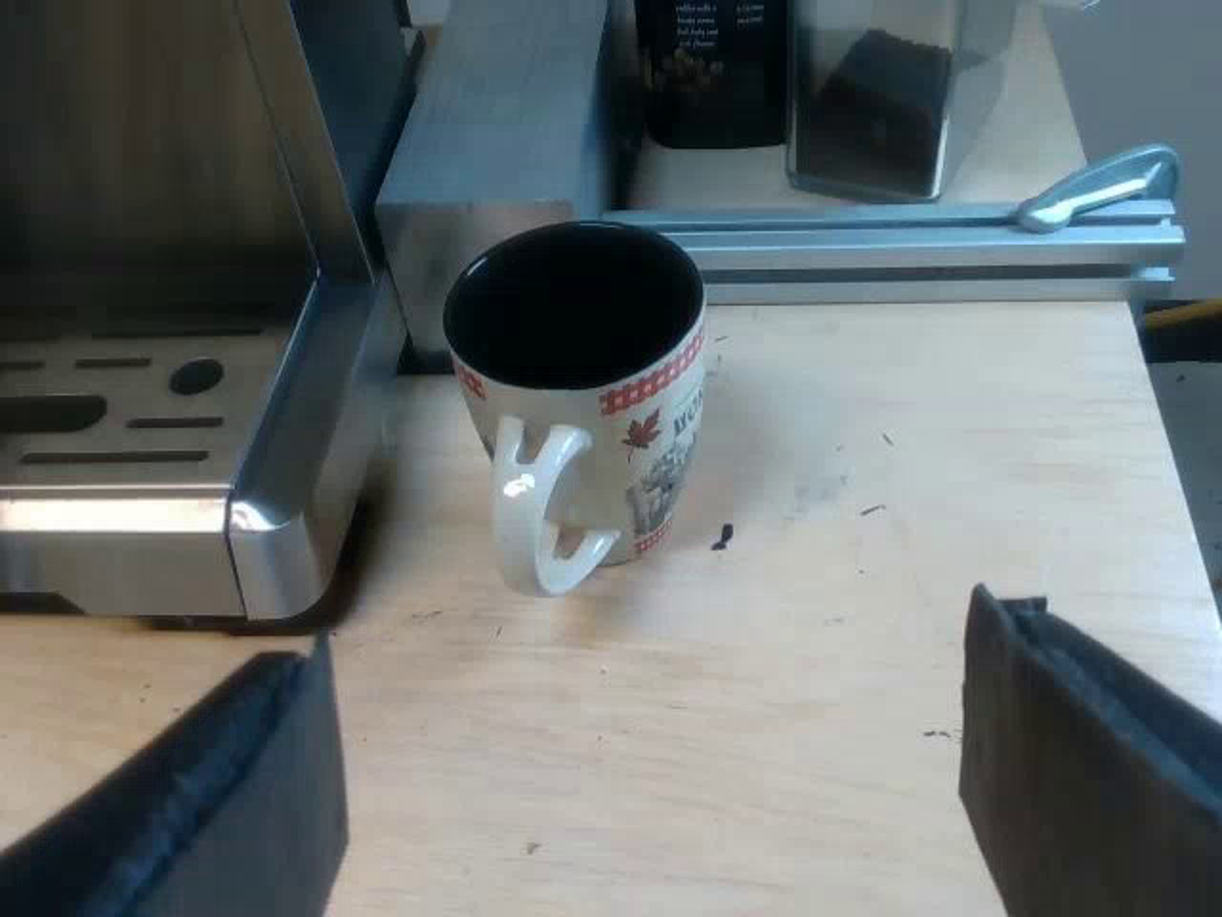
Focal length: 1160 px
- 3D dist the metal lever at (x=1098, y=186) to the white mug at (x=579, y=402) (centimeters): 26.9
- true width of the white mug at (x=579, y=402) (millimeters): 74
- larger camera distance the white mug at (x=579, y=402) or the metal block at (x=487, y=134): metal block
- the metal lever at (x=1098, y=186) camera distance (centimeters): 48.2
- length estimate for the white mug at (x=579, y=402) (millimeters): 118
